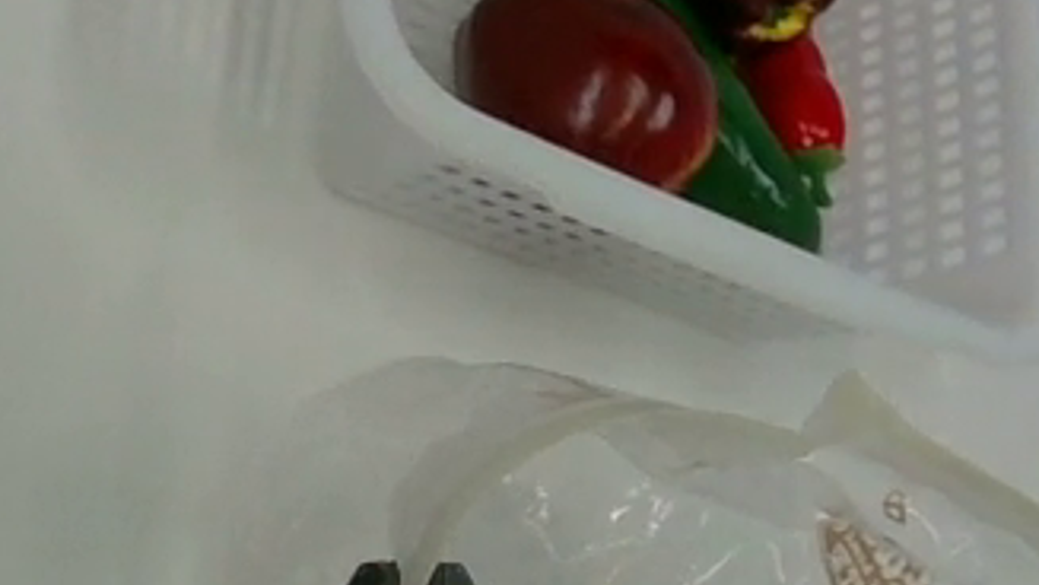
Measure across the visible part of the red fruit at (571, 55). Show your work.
Physical span ≈ 8.0 cm
Edges: (474, 13), (716, 118)
Span in pixels = √((716 − 474)² + (118 − 13)²) = 264 px
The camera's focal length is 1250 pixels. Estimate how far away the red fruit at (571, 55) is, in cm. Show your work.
Depth = focal length × physical span / span in pixels = 1250 × 8.0 / 264 = 37.9 cm
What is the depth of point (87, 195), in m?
0.353
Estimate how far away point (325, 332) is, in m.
0.382
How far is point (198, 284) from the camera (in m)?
0.364
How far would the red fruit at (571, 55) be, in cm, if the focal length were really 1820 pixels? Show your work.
Depth = focal length × physical span / span in pixels = 1820 × 8.0 / 264 = 55.2 cm
